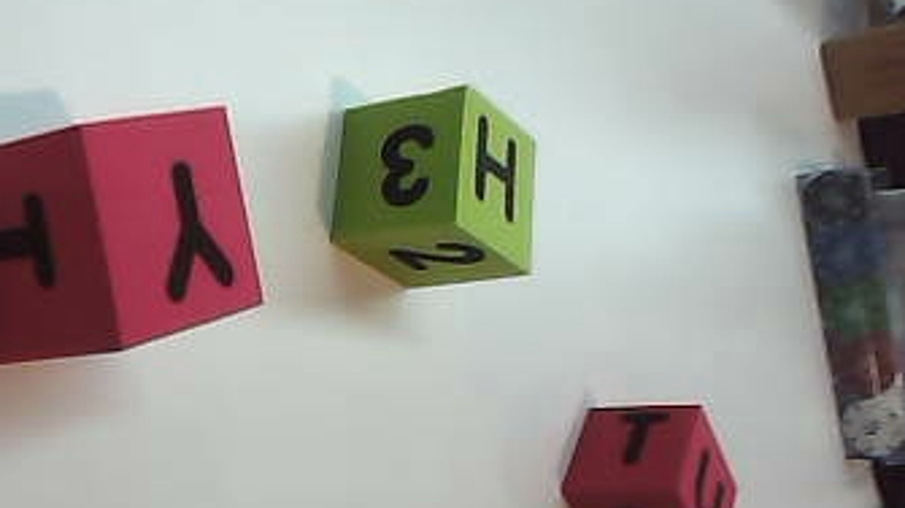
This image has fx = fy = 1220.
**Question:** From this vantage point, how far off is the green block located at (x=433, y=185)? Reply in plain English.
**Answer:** The depth of the green block located at (x=433, y=185) is 39.5 centimeters.

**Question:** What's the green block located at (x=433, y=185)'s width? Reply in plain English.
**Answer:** For the green block located at (x=433, y=185), the width is 6.8 centimeters.

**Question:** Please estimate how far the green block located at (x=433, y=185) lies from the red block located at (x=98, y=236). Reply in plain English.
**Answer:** From the green block located at (x=433, y=185) to the red block located at (x=98, y=236) it is 16.0 centimeters.

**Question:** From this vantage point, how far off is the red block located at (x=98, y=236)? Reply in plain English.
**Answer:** The camera is separated from the red block located at (x=98, y=236) by 26.0 centimeters.

